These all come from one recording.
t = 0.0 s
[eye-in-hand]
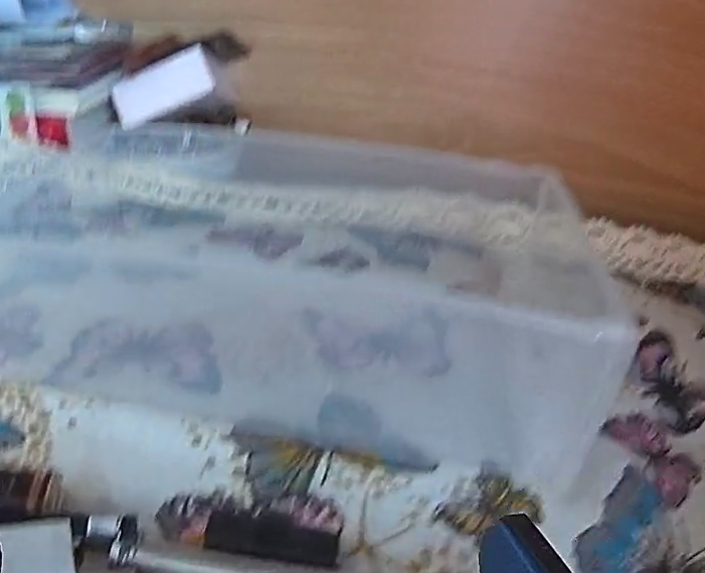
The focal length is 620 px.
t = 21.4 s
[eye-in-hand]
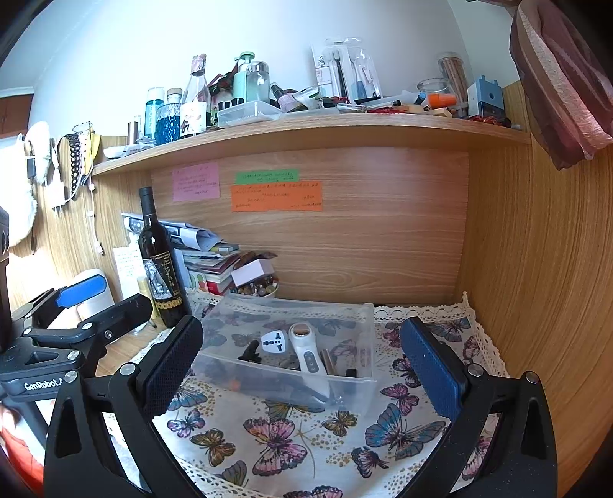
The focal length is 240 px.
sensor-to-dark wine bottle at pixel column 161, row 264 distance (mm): 390
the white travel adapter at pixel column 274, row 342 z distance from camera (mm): 344
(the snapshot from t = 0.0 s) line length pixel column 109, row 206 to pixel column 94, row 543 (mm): 276
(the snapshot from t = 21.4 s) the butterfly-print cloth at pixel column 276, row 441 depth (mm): 210
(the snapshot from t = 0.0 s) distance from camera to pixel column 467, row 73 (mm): 445
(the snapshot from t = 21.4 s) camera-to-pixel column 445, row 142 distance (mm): 290
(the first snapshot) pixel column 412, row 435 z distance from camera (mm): 224
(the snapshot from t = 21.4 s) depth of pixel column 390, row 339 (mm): 373
